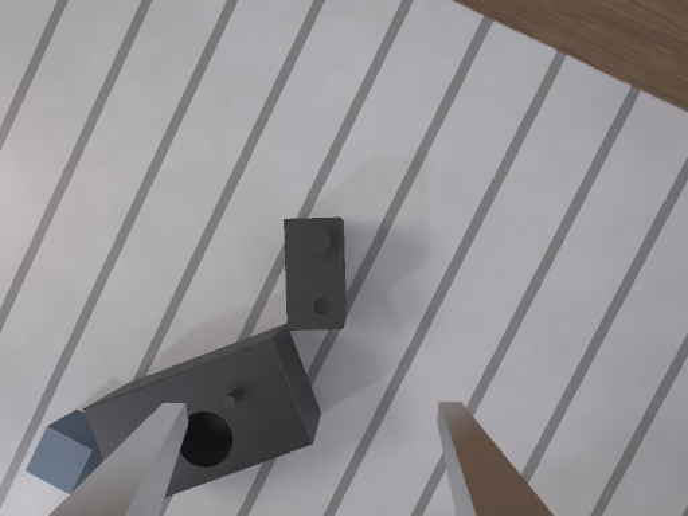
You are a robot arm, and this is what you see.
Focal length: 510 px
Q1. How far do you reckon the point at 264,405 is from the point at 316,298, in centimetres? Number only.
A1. 6.6

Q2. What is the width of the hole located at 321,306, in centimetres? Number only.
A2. 0.9

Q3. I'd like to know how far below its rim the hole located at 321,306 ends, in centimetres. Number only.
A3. 0.3

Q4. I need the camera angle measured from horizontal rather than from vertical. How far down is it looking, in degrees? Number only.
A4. 87

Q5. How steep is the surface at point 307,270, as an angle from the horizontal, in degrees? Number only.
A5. 0

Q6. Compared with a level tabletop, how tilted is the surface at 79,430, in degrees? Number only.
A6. 90

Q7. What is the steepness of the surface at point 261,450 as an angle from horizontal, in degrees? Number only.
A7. 0

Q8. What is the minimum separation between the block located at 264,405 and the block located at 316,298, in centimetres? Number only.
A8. 0.8

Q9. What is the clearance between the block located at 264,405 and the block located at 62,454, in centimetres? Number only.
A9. 1.7

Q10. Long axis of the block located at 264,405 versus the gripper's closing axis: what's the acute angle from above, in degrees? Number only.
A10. 21

